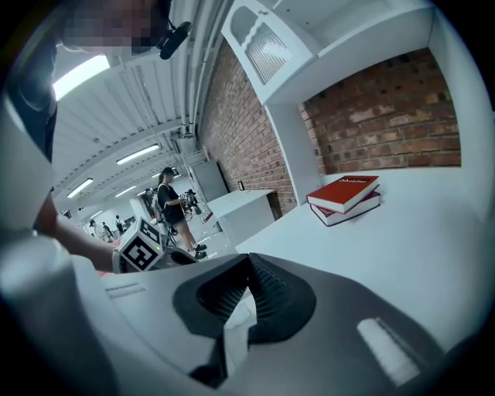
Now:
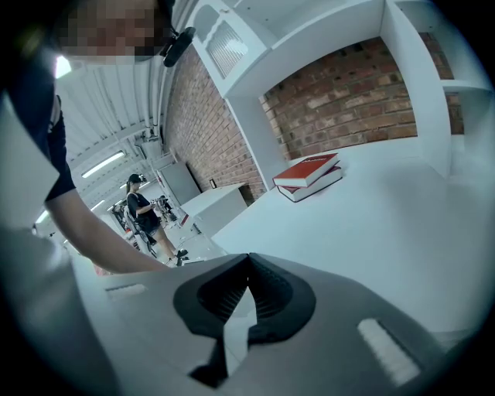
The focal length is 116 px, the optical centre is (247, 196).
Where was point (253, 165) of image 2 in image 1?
[284, 174]
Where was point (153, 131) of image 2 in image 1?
[188, 128]
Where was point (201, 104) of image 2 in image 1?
[237, 106]
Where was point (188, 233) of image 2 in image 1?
[210, 229]
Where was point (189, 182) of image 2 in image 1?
[217, 181]
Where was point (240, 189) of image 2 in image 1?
[268, 195]
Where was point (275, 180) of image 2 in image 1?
[309, 198]
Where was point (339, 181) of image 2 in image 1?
[376, 208]
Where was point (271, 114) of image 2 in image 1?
[310, 124]
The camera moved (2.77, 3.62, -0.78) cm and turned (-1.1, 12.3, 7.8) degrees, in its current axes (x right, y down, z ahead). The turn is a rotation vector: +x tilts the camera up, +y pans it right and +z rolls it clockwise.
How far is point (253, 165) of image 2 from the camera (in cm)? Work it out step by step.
Same point in image 1: (284, 174)
Lens distortion: small
With the camera's turn undone = (284, 174) rotated by (1.1, -12.3, -7.8) degrees = (255, 170)
Disparity in y = 170 - 165 = 5 px, too small to triangulate
Estimated depth ~ 100.3 cm
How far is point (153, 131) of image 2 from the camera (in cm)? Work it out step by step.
Same point in image 1: (188, 128)
Lens distortion: too large to triangulate
Estimated depth ~ 198.9 cm
